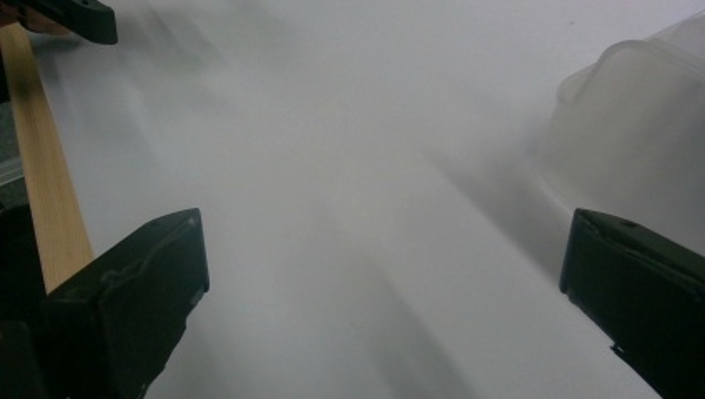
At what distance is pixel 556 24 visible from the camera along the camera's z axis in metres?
0.291

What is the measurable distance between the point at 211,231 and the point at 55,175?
4.41 inches

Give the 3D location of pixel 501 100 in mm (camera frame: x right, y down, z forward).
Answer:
(100, -66, 241)

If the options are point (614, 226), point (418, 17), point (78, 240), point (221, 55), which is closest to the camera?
point (614, 226)

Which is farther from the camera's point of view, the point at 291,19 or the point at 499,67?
the point at 291,19

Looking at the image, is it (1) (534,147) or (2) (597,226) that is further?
(1) (534,147)

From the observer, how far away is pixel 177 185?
208mm

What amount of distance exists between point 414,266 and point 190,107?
18.4cm

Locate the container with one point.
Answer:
(640, 125)

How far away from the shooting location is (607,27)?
0.286 m

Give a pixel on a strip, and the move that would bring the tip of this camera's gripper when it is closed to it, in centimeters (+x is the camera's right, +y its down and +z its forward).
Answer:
(40, 190), offset (-19.0, -1.2, 9.7)

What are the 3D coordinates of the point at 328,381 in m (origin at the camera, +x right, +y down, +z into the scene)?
(-0.010, 0.075, 0.148)

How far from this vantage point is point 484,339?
0.155m

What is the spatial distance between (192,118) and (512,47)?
0.240m

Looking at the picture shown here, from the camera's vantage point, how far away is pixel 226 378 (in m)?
0.150

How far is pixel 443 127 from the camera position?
0.228m

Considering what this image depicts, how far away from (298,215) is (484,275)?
98 mm

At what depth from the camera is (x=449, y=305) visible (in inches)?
6.46

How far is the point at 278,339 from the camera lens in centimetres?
15.8
